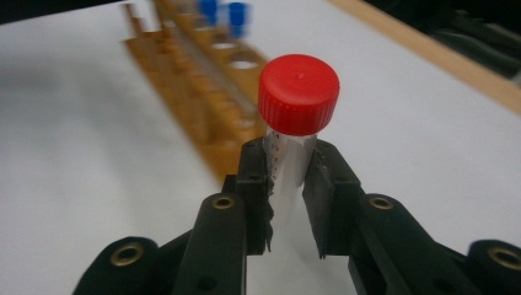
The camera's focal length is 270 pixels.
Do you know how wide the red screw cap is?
0.016 m
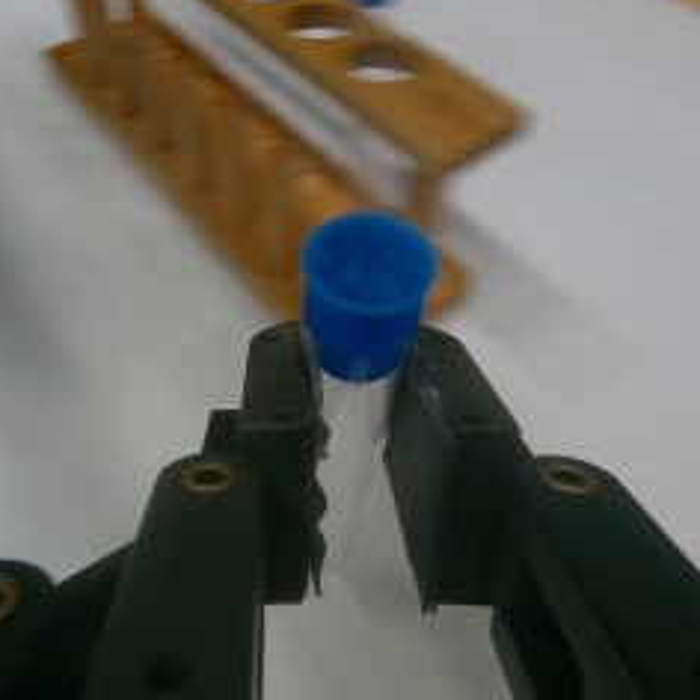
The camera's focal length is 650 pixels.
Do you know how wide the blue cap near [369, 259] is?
0.012 m
